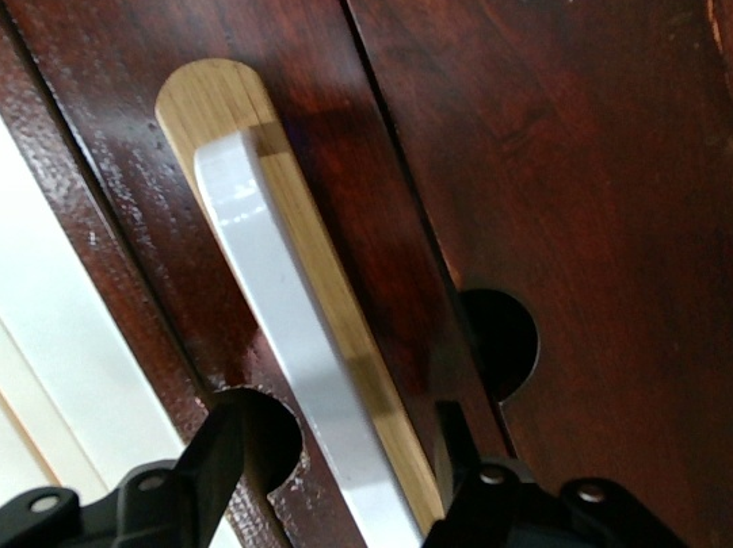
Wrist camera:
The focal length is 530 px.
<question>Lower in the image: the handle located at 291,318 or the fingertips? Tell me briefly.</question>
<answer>The fingertips are lower in the image.</answer>
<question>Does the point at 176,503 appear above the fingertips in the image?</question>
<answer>No.</answer>
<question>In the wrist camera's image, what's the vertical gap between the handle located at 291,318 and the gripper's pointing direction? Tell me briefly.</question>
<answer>About 3.8 cm up.</answer>
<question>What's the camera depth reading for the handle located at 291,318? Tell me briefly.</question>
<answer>I'd say 12.3 cm.</answer>
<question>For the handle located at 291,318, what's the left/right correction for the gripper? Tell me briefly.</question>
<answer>Approximately 0.6 cm to the left.</answer>
